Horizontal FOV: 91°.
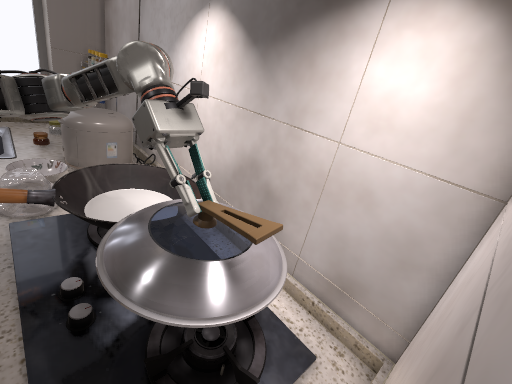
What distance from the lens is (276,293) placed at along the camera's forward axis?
1.309 feet

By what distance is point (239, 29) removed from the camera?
69.0cm

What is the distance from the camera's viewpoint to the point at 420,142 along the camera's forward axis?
42.3 cm

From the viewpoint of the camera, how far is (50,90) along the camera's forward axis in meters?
0.545

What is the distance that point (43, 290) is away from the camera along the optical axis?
1.695ft

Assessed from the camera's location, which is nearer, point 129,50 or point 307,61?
point 129,50

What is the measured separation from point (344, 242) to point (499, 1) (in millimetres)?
440

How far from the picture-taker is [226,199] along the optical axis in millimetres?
834

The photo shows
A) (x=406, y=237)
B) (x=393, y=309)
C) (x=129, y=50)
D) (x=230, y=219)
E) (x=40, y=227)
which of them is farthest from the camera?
(x=40, y=227)

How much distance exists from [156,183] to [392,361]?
0.780 meters

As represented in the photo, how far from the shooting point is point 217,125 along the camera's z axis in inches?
32.15

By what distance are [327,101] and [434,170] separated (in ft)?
0.792

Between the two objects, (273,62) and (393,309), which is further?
(273,62)

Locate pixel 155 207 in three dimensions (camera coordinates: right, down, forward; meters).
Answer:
(-0.188, 0.029, 0.475)

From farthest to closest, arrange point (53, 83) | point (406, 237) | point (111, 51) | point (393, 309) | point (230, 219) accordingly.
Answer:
point (111, 51) → point (53, 83) → point (393, 309) → point (406, 237) → point (230, 219)

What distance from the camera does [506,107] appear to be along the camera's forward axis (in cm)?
34.6

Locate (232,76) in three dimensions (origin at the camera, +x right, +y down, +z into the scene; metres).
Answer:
(-0.068, -0.335, 0.735)

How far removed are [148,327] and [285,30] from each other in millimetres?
701

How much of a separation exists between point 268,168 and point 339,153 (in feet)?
0.680

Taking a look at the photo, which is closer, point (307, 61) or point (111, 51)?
point (307, 61)

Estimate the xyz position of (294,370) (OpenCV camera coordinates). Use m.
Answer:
(0.073, 0.339, 0.480)

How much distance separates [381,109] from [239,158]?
41.2 cm

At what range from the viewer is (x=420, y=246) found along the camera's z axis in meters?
0.443
